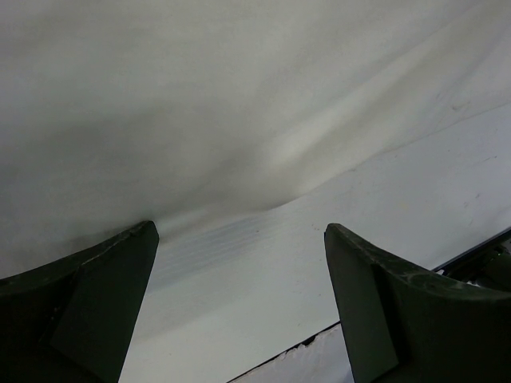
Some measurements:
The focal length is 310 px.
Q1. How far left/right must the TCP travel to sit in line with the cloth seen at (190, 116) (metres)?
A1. left: 0.019 m

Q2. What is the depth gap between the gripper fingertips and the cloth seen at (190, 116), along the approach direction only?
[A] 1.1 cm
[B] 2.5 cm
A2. B

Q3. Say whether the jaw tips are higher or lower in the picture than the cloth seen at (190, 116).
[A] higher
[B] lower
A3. B

